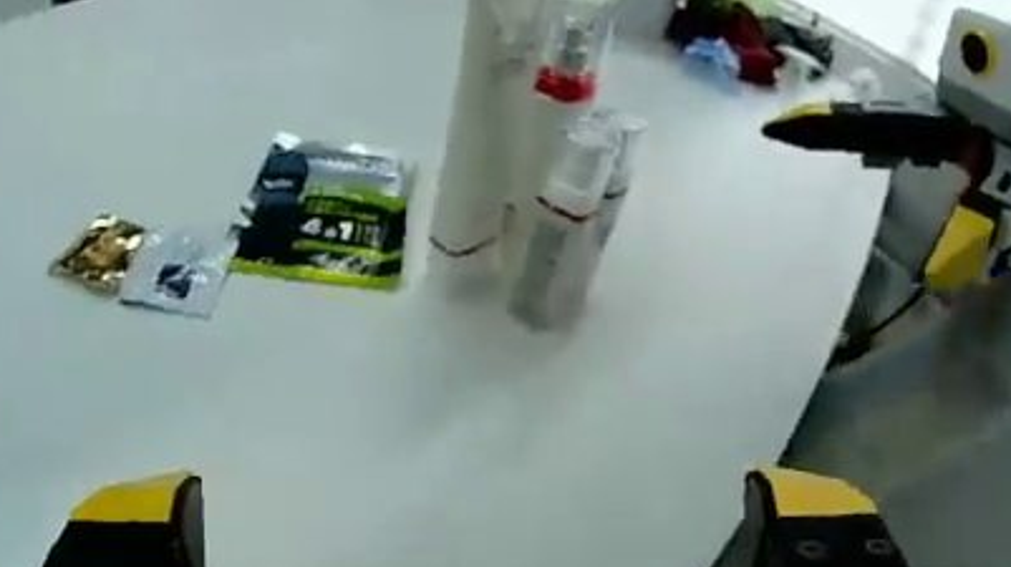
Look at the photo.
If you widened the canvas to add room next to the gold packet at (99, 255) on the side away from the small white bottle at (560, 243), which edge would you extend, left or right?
Left
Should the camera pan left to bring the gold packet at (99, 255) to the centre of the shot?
Yes
